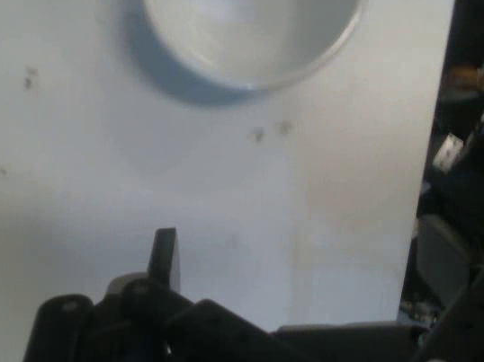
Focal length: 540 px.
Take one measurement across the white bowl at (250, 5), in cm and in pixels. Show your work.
True size: about 14.3 cm
Opposite edges: (145, 11), (361, 11)
Size in the image = 361 - 145 = 216 px
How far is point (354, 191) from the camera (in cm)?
40.8
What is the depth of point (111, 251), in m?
0.41
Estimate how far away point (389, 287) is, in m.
0.41
